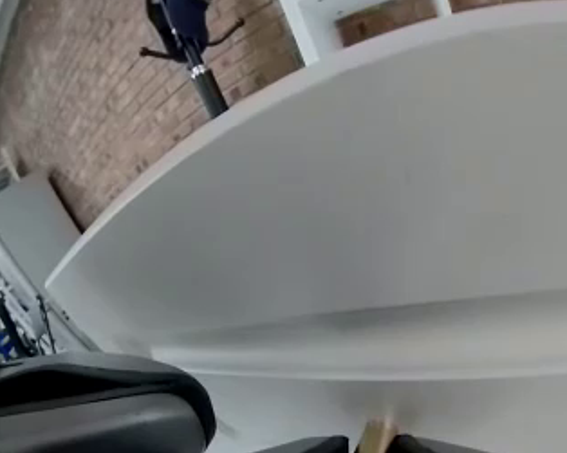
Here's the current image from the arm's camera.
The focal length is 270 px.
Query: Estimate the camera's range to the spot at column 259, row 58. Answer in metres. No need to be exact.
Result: approximately 0.94 metres
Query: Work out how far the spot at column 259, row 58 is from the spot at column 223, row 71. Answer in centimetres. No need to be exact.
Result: approximately 15 centimetres
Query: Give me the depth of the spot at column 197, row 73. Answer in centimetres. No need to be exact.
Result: approximately 68 centimetres
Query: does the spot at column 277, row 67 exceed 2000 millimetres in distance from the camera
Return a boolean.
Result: false
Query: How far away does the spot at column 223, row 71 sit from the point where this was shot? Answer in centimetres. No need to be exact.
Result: approximately 101 centimetres
